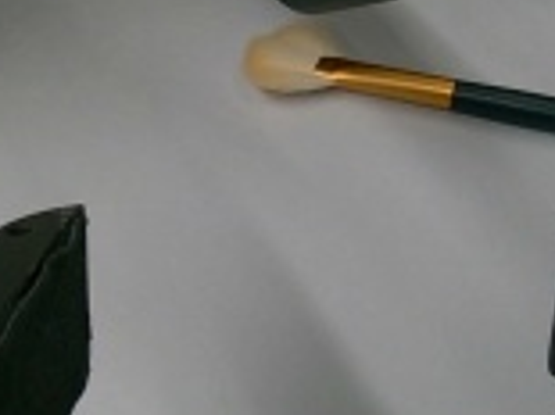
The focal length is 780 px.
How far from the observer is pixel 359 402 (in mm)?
160

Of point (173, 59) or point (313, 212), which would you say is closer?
point (313, 212)

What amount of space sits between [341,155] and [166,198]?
4.5 centimetres

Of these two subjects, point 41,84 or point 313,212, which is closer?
point 313,212

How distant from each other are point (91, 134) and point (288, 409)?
0.093 m

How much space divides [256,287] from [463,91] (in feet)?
0.228

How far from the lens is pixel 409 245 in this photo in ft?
0.581

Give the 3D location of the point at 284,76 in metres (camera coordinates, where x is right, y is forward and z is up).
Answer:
(0.002, 0.200, 0.034)

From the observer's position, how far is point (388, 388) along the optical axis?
161mm

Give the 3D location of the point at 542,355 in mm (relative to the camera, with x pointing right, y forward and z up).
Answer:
(53, 160, -30)

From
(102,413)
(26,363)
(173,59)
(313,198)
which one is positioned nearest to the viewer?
(26,363)

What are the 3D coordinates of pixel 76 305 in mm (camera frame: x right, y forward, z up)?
(-24, 91, -12)

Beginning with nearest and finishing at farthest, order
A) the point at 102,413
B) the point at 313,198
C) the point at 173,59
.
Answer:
the point at 102,413, the point at 313,198, the point at 173,59

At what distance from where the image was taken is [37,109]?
0.708 feet

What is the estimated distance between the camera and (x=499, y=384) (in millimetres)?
158

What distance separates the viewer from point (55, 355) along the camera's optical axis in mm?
83

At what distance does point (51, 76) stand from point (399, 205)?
0.108 m

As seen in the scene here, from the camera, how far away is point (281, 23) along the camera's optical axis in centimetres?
22.0

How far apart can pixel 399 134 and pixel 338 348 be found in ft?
0.190

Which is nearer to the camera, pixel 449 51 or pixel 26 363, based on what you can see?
pixel 26 363

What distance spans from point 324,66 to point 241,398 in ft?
0.285

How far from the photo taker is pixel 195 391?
6.51 inches

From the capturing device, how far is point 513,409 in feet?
0.507
